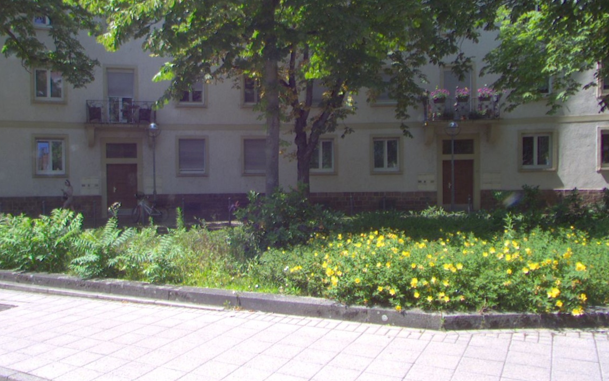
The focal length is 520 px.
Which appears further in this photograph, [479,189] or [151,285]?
[479,189]

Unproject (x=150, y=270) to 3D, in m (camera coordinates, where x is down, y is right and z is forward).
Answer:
(1.12, -2.26, 7.45)

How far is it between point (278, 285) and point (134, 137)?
18.1 m

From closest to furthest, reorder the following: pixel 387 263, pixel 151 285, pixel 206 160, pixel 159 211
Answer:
pixel 387 263 < pixel 151 285 < pixel 159 211 < pixel 206 160

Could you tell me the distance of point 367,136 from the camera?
81.9 ft

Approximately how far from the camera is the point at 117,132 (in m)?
22.3

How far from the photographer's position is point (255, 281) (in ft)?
21.3

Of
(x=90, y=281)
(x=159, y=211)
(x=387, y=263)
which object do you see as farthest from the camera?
(x=159, y=211)

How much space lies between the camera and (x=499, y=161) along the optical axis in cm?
2489

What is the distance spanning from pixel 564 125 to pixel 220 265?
20.9 metres

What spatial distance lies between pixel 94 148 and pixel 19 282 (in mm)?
15557

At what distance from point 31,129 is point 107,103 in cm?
342

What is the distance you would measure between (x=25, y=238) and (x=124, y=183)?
14927mm

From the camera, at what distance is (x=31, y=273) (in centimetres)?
757

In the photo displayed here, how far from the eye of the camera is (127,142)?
22473mm

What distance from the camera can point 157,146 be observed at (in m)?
23.0

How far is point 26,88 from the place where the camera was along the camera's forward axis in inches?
813

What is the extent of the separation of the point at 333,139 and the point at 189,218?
25.1 ft

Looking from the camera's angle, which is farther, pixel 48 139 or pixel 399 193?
pixel 399 193

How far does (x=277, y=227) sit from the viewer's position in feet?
25.8

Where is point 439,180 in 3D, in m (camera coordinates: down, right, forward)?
(-0.40, 6.02, 25.02)

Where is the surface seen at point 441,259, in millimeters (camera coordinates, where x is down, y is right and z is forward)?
(705, 1418, 5822)

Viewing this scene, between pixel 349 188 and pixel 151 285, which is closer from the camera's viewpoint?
pixel 151 285
